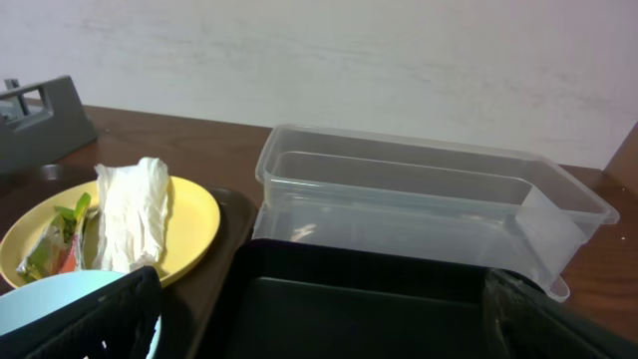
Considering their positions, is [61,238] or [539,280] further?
[539,280]

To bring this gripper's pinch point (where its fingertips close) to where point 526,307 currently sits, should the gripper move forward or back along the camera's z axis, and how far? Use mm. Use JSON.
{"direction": "back", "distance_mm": 20}

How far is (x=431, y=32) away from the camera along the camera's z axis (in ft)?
1.718

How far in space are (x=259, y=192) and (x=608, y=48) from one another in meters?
0.603

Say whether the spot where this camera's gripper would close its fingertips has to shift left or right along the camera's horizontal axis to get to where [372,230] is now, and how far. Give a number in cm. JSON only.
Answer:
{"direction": "right", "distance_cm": 5.3}

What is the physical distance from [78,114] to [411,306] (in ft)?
1.685

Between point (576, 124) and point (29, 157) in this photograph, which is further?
point (576, 124)

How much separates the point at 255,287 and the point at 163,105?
45.6cm

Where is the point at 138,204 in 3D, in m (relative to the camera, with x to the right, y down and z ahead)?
(-0.183, 0.028, 0.331)

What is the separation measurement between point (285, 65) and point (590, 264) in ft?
1.686

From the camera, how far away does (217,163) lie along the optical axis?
48.6 centimetres

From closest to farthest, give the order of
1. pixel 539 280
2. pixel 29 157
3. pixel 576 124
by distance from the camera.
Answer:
pixel 539 280 → pixel 29 157 → pixel 576 124

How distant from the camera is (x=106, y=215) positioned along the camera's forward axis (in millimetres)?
324

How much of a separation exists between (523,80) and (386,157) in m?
0.348

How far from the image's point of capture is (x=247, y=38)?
542 mm

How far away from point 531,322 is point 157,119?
64.4 centimetres

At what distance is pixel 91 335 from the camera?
0.068 metres

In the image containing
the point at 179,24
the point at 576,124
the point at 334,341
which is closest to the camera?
the point at 334,341

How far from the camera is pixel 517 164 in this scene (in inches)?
15.10

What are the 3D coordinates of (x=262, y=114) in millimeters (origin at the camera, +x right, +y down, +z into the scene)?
(-100, -120, 607)

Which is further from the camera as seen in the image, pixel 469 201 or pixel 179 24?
pixel 179 24

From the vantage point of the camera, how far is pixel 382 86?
570 millimetres

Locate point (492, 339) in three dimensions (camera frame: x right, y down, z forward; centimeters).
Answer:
(4.9, 4.5, 8.9)

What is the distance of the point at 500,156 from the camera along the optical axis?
384mm

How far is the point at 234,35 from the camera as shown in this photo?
54.1 cm

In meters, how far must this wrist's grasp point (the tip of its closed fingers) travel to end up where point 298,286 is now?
0.219

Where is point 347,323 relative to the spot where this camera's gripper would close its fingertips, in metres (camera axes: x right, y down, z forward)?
(0.027, 0.089, 0.179)
